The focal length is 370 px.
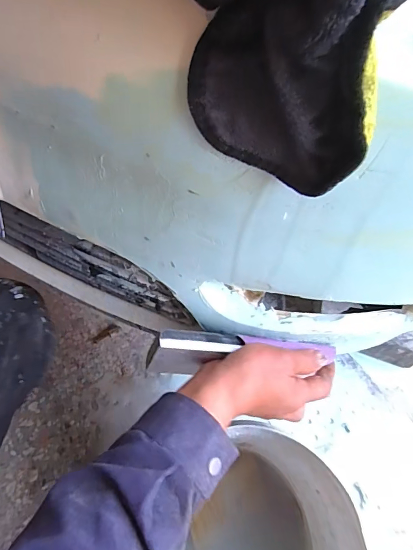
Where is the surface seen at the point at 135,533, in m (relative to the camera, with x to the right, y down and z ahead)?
(-0.054, 0.185, 0.309)

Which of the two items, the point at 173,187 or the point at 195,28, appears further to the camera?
the point at 173,187

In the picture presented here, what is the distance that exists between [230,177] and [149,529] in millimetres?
258

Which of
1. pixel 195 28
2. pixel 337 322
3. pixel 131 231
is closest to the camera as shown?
pixel 195 28

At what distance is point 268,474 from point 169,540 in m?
0.401

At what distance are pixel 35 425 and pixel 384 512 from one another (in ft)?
2.072

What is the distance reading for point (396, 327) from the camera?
46.7cm

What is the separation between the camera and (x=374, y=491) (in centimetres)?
73.7

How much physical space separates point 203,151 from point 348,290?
8.13 inches

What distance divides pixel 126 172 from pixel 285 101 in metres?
0.149

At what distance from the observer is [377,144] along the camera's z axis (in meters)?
0.226

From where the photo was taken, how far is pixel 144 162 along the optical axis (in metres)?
0.266

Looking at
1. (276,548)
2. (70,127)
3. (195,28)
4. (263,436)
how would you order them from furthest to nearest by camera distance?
1. (276,548)
2. (263,436)
3. (70,127)
4. (195,28)

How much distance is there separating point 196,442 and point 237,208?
0.675ft

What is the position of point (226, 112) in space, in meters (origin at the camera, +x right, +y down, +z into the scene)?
(0.012, -0.099, 0.212)

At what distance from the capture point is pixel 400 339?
0.792 m

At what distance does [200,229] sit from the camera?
0.317 meters

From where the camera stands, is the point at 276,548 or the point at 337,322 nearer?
the point at 337,322

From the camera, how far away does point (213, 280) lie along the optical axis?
382mm

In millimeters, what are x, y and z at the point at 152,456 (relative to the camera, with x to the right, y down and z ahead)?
(-46, 144, 333)

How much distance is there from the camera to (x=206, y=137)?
0.226 meters

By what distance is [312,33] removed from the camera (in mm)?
137

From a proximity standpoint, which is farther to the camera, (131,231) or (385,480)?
(385,480)
